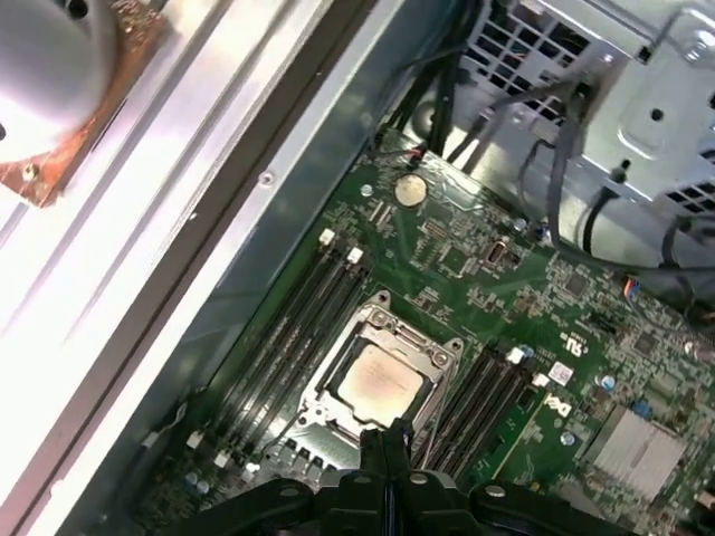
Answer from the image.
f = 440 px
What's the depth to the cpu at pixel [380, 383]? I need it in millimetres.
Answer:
277 mm
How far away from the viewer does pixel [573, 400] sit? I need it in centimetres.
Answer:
28.4 cm
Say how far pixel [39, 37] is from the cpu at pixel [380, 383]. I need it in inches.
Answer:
11.3 in
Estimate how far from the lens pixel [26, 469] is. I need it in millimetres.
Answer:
135 mm
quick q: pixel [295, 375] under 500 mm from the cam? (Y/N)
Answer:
Y
